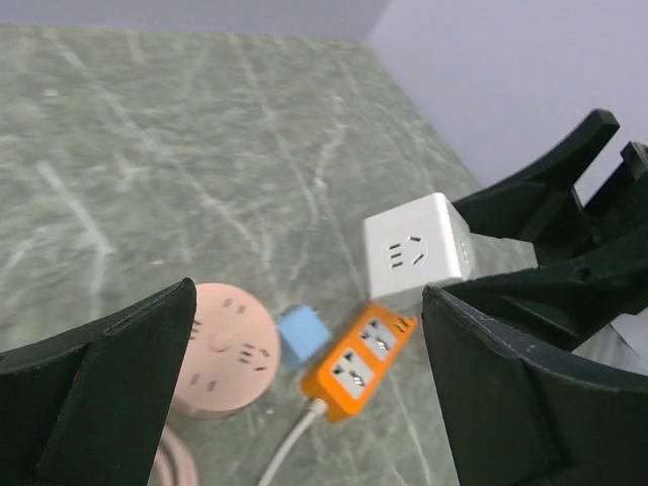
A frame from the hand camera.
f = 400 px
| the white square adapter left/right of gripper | Right |
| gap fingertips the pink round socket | 177 mm |
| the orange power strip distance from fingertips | 215 mm |
